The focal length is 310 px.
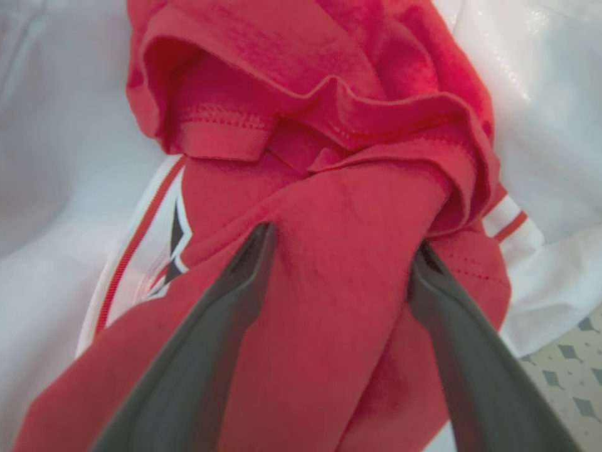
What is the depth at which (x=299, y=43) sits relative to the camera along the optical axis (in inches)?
3.89

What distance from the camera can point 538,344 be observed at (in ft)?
0.393

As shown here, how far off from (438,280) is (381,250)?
0.064 ft

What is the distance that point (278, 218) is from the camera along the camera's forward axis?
10.5 centimetres

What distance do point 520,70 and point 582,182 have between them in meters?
0.050

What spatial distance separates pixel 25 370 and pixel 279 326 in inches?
3.90

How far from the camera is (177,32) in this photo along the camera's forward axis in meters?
0.089

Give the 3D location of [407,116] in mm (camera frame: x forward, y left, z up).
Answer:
(96, -35, 36)

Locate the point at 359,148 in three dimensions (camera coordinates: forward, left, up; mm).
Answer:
(108, -21, 28)

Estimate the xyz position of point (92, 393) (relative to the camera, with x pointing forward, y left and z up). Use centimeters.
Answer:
(8.7, 5.7, -4.6)

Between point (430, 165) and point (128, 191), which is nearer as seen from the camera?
point (430, 165)

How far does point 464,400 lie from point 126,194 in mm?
138

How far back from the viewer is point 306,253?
3.86 inches

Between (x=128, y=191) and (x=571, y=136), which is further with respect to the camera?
(x=128, y=191)

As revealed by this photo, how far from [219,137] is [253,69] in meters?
0.028

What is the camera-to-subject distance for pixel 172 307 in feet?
0.324

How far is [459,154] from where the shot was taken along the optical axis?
0.094 m

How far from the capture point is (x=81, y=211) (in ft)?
0.403

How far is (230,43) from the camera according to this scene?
0.095m

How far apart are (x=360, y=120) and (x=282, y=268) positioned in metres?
0.056
